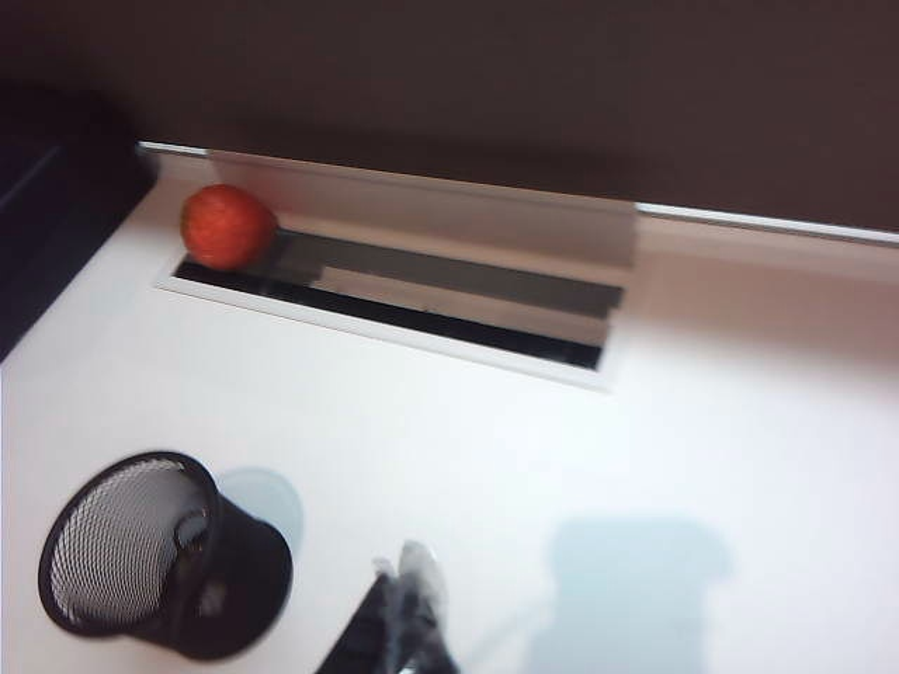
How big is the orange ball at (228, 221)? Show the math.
Actual span ≈ 6.9 cm
Edge pixels: (195, 258), (252, 196)
Span in pixels = √((252 − 195)² + (258 − 196)²) = 84 px
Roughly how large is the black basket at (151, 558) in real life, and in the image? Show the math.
Actual span ≈ 12.7 cm
Edge pixels: (52, 528), (290, 577)
Span in pixels = √((290 − 52)² + (577 − 528)²) = 243 px
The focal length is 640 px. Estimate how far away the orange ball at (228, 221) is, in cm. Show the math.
Distance = focal length × actual span / span in pixels = 640 × 6.9 / 84 = 52.6 cm
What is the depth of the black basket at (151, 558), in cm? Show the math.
Distance = focal length × actual span / span in pixels = 640 × 12.7 / 243 = 33.4 cm
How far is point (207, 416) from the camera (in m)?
0.462
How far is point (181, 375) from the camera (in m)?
0.489
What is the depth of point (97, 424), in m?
0.479
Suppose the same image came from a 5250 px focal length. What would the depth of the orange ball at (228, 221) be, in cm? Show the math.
Distance = focal length × actual span / span in pixels = 5250 × 6.9 / 84 = 431.2 cm
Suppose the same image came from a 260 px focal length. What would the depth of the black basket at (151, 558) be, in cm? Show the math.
Distance = focal length × actual span / span in pixels = 260 × 12.7 / 243 = 13.6 cm
